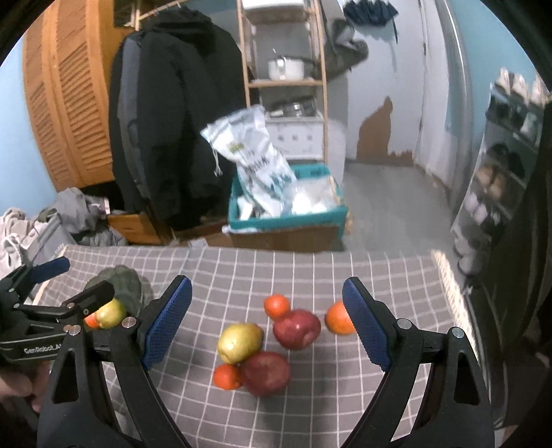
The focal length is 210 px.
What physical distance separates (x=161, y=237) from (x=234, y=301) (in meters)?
0.766

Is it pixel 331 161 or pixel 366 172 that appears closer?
pixel 331 161

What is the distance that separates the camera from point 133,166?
2.047 feet

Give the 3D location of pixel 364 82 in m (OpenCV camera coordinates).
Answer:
(0.709, -1.026, 1.180)

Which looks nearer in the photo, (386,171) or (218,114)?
(218,114)

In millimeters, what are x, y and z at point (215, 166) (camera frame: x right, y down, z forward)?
(-171, -187, 669)

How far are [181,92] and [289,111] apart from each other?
1.469ft

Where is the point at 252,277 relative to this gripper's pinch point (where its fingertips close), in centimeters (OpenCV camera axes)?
(-3.1, 7.4, 29.6)

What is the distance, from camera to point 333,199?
59.9 cm

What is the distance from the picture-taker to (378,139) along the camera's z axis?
1463 mm

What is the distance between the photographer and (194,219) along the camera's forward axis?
97.3cm

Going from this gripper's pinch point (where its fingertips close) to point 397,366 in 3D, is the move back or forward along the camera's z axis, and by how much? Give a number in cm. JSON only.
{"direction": "back", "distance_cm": 8.2}

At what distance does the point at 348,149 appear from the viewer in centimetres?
156.3

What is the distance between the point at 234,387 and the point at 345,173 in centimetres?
152.1

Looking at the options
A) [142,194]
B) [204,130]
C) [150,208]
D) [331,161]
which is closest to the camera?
[204,130]

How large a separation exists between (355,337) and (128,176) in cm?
84.2

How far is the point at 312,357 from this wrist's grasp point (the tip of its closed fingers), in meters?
0.263

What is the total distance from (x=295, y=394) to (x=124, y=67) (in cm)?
97.1

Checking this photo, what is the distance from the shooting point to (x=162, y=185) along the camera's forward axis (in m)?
0.637

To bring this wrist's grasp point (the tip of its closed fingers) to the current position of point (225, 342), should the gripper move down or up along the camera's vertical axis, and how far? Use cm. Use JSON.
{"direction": "down", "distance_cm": 13.9}

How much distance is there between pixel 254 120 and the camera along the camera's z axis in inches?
24.73

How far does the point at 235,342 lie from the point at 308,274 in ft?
0.671

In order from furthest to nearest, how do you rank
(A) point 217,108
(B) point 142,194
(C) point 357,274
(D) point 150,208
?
(D) point 150,208 → (B) point 142,194 → (A) point 217,108 → (C) point 357,274

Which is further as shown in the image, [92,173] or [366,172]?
[366,172]

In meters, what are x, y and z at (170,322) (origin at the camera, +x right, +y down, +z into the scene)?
(-0.043, 0.044, 0.081)

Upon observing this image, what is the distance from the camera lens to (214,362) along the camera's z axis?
0.294 m

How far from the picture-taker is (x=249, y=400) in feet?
0.792
